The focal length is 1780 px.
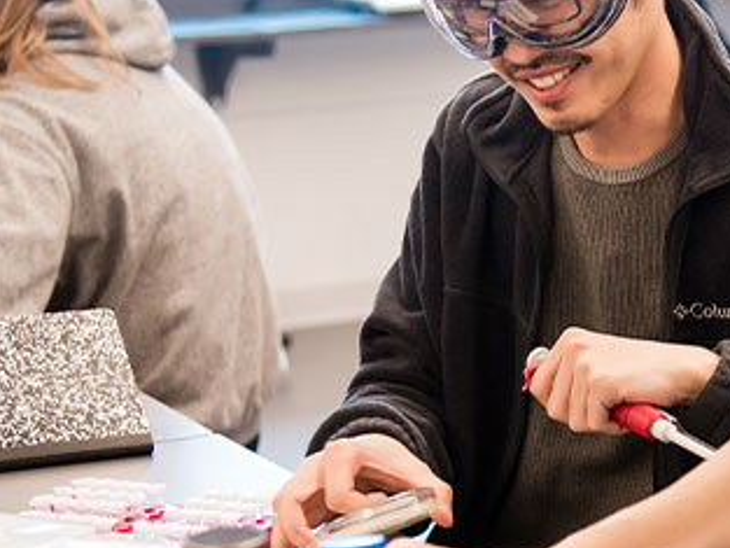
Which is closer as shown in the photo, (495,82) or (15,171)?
(495,82)

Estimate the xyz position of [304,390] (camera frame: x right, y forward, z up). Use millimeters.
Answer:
(-169, 5065, -328)

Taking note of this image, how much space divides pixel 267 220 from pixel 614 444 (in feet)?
12.2

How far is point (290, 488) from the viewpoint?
5.57ft

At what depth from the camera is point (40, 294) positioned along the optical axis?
97.3 inches

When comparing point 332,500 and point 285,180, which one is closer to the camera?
point 332,500

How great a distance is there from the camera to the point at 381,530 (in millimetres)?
1612

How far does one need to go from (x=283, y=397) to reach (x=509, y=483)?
313 centimetres

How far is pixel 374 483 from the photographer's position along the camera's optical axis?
69.1 inches

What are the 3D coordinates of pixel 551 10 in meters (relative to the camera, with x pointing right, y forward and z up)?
(0.19, 1.79, 0.27)

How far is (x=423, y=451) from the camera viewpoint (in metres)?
1.87

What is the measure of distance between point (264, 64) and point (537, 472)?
3600 millimetres

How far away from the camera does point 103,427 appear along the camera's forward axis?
2.05m

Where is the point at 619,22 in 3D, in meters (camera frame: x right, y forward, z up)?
(0.26, 1.81, 0.26)

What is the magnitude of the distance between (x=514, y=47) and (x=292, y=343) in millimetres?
3733

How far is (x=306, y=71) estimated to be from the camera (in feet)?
17.9

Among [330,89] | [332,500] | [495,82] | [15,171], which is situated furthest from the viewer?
[330,89]

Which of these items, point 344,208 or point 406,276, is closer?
point 406,276

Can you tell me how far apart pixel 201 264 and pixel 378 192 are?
120 inches

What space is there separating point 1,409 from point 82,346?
118mm

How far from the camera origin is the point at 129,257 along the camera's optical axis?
8.48ft

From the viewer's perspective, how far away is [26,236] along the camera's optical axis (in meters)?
2.44

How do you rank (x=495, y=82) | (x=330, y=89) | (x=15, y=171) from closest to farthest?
1. (x=495, y=82)
2. (x=15, y=171)
3. (x=330, y=89)
